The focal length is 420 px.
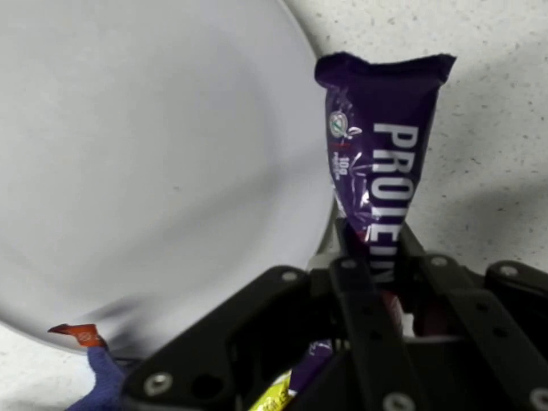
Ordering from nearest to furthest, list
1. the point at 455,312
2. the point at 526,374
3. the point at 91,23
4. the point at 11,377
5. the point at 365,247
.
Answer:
the point at 526,374
the point at 455,312
the point at 365,247
the point at 91,23
the point at 11,377

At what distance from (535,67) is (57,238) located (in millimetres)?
295

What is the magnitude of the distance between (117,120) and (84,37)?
0.149 ft

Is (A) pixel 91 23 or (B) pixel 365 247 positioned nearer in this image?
(B) pixel 365 247

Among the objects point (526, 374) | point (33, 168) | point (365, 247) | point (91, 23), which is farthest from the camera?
point (33, 168)

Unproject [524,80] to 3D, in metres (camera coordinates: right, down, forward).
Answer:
(0.135, -0.068, 0.217)

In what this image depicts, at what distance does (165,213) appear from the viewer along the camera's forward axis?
0.843 feet

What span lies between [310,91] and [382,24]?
51mm

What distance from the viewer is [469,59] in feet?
0.71

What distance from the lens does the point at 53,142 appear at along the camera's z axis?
247 mm

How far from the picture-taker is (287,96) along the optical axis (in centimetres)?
22.3

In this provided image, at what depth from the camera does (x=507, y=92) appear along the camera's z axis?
220 mm

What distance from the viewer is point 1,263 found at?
0.28m

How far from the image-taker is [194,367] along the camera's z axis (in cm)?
8.7

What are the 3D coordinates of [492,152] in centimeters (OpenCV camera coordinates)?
(12.5, -3.0, 23.2)

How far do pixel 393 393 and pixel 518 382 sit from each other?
2.3cm

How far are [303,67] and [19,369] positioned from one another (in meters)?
0.29

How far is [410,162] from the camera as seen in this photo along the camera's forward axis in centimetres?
13.2

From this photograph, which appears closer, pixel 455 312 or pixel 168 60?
pixel 455 312

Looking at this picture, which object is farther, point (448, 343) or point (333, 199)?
point (333, 199)

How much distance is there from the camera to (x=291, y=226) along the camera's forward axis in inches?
9.70

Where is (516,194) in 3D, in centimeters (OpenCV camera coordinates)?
(14.3, -0.6, 23.9)

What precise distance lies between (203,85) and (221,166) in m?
0.05
